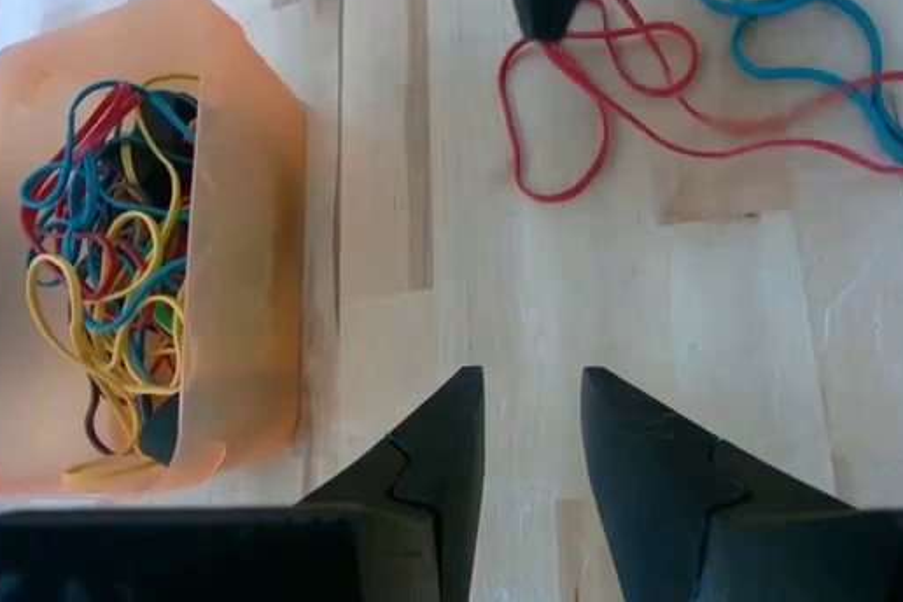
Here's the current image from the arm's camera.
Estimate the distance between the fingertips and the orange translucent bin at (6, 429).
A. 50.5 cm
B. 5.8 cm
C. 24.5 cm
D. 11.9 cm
C. 24.5 cm
